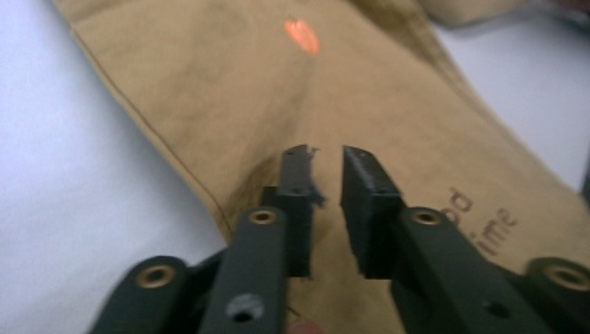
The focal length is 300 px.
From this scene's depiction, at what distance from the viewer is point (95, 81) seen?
13.0cm

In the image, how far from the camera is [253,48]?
14.0 cm

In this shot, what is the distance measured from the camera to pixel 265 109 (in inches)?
4.79

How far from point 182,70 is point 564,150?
8.19 inches

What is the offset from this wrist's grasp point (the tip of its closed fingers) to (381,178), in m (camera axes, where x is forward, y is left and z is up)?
(-0.030, -0.014, -0.001)

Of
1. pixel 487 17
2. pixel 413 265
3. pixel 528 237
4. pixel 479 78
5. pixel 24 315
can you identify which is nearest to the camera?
pixel 413 265

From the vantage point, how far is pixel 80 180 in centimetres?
10.6

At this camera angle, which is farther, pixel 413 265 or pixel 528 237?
pixel 528 237

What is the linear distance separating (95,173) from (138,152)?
0.053 ft

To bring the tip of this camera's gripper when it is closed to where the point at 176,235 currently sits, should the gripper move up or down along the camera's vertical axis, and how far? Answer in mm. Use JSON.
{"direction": "down", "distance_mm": 21}

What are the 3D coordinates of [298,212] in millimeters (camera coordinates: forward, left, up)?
(75, -1, -11)

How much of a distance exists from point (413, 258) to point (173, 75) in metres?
0.097

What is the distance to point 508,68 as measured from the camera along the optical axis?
209mm

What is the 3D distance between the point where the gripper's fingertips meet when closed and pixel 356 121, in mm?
48

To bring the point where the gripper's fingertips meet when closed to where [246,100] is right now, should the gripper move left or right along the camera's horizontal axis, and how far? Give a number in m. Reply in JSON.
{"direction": "left", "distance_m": 0.029}

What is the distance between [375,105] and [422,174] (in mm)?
44

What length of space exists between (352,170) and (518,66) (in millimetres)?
201

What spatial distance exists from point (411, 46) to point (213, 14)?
121 mm

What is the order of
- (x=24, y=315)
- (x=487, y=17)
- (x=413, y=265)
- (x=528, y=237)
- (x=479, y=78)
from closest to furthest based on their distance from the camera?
(x=413, y=265)
(x=24, y=315)
(x=528, y=237)
(x=479, y=78)
(x=487, y=17)

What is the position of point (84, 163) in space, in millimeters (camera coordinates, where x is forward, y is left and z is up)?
(109, 77, 1)

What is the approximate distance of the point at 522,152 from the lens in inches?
6.47

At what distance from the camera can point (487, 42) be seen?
0.731 feet

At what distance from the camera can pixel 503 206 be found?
5.46 inches

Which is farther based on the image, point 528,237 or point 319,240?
point 528,237

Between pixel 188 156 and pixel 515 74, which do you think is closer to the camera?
pixel 188 156

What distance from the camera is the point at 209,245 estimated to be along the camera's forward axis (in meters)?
0.103

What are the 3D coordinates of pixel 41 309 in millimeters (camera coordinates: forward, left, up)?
(84, 71, -40)
